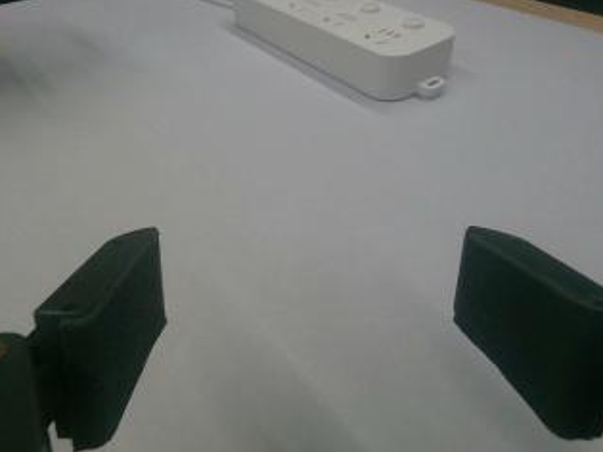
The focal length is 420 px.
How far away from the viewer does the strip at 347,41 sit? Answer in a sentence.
The strip at 347,41 has a depth from the camera of 27.5 centimetres.
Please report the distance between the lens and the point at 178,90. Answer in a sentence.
The camera is separated from the point at 178,90 by 29.0 centimetres.
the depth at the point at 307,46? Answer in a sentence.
In camera coordinates, the point at 307,46 has a depth of 30.8 centimetres.
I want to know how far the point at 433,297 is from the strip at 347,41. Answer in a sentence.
The distance of the point at 433,297 from the strip at 347,41 is about 18.3 centimetres.
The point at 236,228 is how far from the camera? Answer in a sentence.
The camera depth at the point at 236,228 is 19.6 centimetres.
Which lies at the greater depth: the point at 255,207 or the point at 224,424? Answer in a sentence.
Looking at the point at 255,207 and the point at 224,424, the one further back is the point at 255,207.
